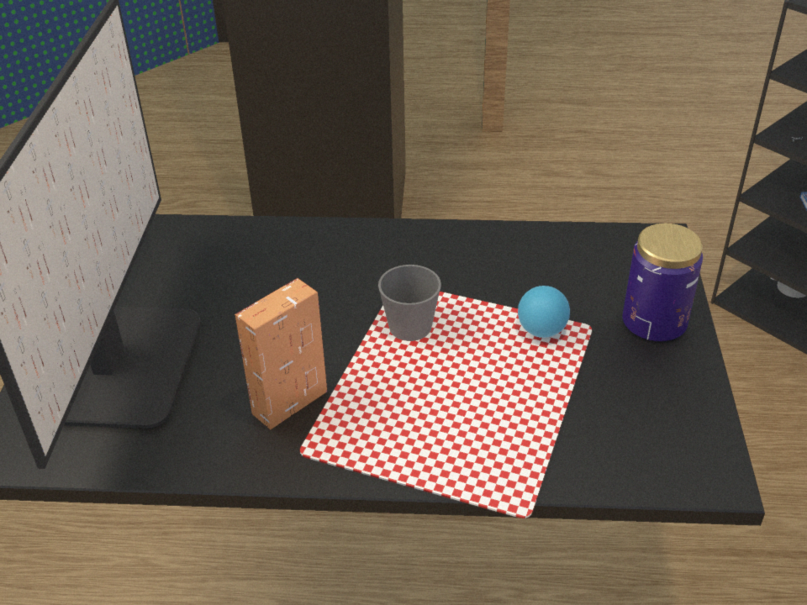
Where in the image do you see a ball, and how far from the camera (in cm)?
[544, 311], 130.1 cm

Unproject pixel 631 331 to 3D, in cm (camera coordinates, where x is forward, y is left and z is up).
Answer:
(134.9, -31.0, -3.9)

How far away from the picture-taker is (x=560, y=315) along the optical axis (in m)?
1.306

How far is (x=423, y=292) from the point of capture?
136.3 centimetres

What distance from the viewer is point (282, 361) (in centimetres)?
118.7

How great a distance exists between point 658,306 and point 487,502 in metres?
0.361

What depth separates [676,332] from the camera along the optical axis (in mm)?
1330

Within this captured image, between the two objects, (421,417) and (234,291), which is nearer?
(421,417)

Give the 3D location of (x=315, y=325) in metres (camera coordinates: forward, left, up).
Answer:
(1.199, 0.106, -0.028)

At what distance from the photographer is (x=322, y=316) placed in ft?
4.571

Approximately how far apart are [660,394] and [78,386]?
71.6cm

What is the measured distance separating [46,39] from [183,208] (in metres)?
0.892

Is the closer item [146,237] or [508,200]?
[146,237]

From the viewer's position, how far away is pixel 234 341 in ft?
4.452

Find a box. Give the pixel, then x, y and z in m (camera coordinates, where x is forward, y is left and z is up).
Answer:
(282, 352), at (1.178, 0.143, -0.059)

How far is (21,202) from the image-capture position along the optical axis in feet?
3.268

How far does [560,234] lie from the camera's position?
1527mm

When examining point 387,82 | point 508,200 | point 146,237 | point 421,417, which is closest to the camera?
point 421,417

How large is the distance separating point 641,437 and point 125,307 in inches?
28.58
